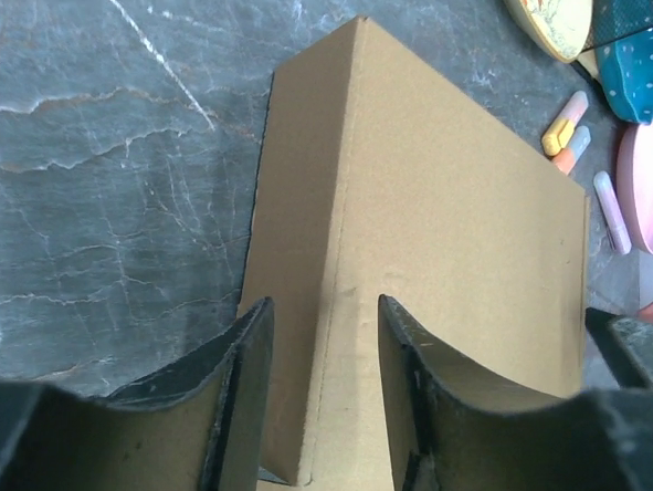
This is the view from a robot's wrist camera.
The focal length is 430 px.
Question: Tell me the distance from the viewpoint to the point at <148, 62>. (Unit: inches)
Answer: approx. 7.1 inches

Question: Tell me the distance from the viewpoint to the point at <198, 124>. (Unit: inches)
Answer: approx. 7.6 inches

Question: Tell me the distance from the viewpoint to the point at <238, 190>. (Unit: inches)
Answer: approx. 8.1 inches

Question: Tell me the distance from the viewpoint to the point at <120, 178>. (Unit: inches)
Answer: approx. 6.8 inches

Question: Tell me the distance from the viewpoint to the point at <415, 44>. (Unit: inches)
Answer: approx. 11.8 inches

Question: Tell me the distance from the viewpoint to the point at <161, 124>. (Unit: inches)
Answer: approx. 7.2 inches

